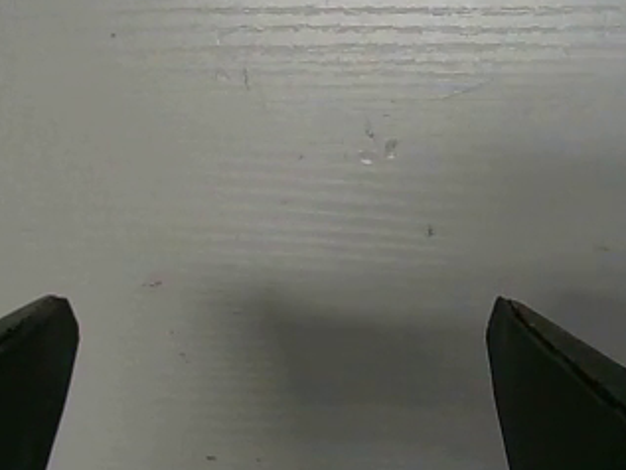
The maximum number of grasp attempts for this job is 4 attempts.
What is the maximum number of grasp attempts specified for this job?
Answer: 4 attempts
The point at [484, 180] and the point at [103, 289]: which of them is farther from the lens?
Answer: The point at [103, 289].
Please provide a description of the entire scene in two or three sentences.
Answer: The view shows a pale grey surface with fine horizontal grain lines and a few small scuffs and specks. Two dark gripper fingers enter from the lower left and lower right edges, and a soft shadow falls across the lower part of the surface. No objects are resting on the visible area.
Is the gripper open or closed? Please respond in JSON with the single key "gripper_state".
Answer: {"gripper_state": "open"}
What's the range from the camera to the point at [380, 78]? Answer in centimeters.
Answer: 18.9 centimeters.
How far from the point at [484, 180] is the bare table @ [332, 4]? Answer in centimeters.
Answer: 5.7 centimeters.
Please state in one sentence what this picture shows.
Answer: The picture shows an empty, lightly marked grey surface seen between two dark gripper fingers.
